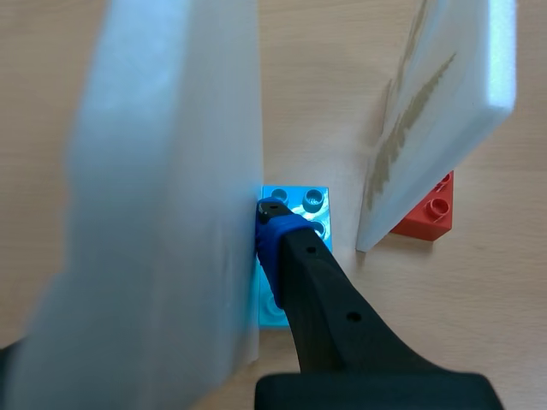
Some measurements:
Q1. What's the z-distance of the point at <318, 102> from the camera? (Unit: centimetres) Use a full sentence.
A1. From the lens, the point at <318, 102> is about 20.6 centimetres away.

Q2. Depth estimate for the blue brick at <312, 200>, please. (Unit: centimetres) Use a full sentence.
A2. The blue brick at <312, 200> sits 14.7 centimetres from the camera.

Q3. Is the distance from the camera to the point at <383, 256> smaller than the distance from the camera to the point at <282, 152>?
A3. Yes

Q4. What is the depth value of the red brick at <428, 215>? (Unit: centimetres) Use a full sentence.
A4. The range from the camera to the red brick at <428, 215> is 14.9 centimetres.

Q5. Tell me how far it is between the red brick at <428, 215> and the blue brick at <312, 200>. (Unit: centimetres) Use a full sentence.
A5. The distance of the red brick at <428, 215> from the blue brick at <312, 200> is about 5.3 centimetres.

